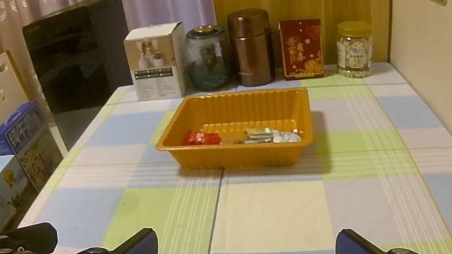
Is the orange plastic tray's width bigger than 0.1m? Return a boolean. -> True
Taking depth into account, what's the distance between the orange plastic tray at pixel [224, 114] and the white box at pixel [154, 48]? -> 0.270m
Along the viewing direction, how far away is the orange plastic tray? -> 0.719m
